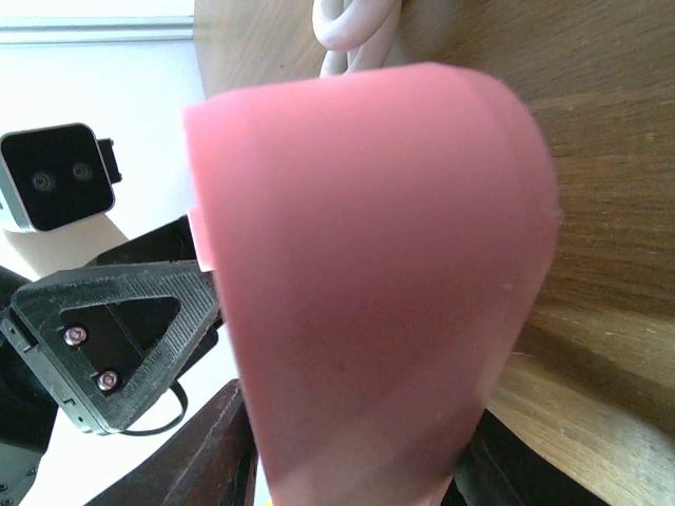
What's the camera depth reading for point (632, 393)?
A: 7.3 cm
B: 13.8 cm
A
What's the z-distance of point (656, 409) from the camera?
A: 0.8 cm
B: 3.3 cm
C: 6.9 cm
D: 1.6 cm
C
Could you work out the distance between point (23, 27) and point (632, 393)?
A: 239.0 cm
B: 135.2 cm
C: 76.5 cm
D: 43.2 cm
C
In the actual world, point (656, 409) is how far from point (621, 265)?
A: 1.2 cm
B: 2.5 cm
B
